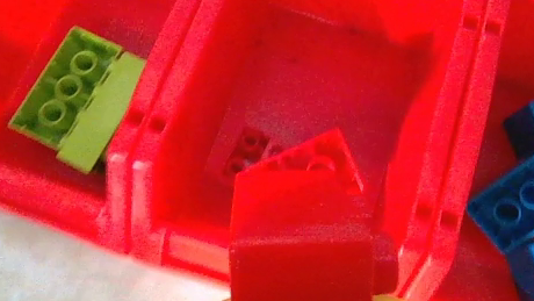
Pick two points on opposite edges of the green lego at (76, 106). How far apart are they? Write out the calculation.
Actual size ~ 6.5 cm
Edge pixels: (50, 147), (116, 44)
Apparent size = sqrt((116 - 50)**2 + (147 - 44)**2) = 122 px
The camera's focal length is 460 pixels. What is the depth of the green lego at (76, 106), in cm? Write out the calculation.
Distance = focal length * actual size / apparent size = 460 * 6.5 / 122 = 24.5 cm
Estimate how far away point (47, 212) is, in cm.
21.6
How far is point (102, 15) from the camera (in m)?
0.279
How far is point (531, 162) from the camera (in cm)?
22.1
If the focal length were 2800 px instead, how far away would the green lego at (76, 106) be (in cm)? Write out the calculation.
Distance = focal length * actual size / apparent size = 2800 * 6.5 / 122 = 149.2 cm
